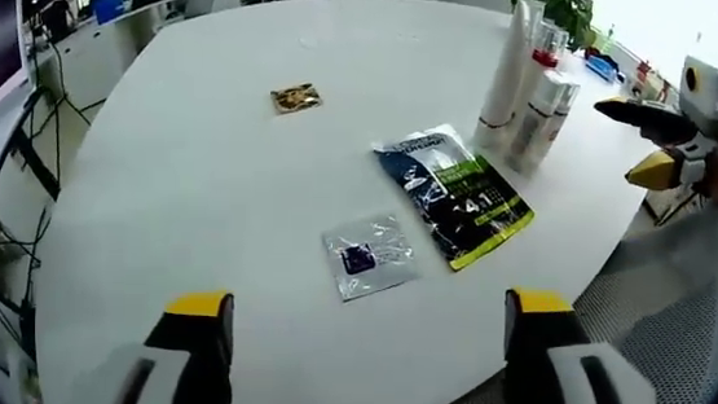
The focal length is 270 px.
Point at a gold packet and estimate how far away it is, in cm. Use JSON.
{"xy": [296, 99], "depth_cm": 36.2}
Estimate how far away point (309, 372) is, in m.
0.143
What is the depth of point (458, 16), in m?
0.896
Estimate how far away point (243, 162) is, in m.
0.273
